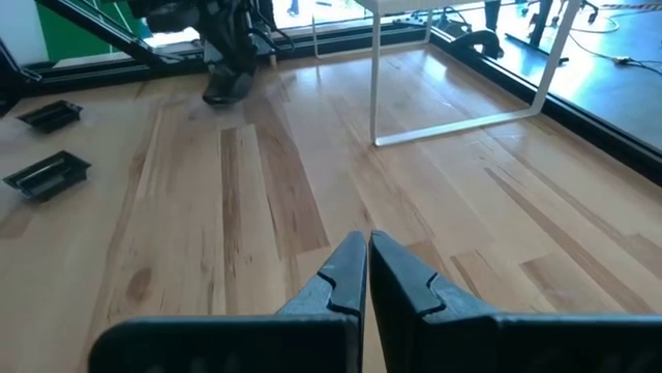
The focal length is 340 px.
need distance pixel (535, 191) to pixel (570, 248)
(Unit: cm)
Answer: 7.0
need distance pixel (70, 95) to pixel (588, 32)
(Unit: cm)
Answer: 395.6
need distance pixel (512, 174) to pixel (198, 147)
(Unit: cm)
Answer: 35.7
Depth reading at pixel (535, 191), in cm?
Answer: 32.2
